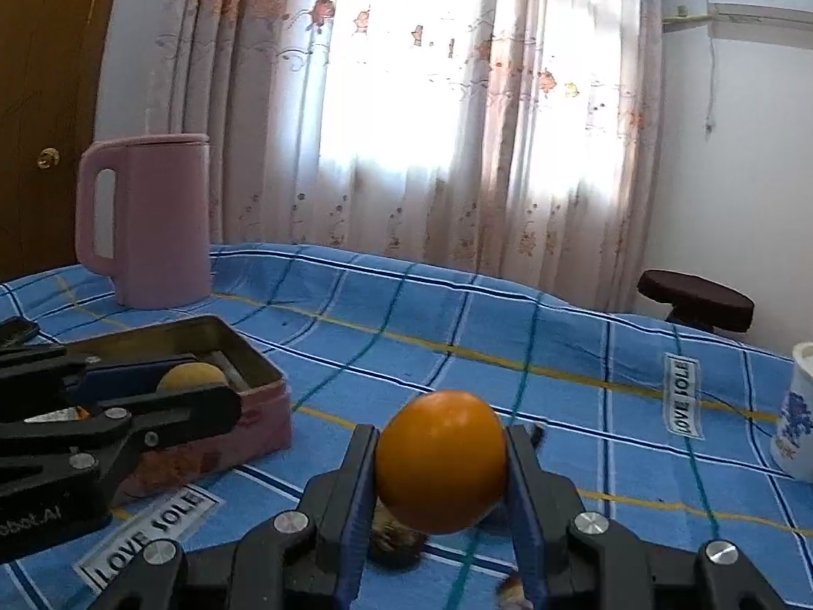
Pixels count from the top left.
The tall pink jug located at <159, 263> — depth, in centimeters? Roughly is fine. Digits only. 46
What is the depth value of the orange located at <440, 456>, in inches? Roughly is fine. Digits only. 4
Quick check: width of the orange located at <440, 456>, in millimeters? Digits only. 32
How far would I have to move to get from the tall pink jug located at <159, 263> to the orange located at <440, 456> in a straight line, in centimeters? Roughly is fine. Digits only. 50
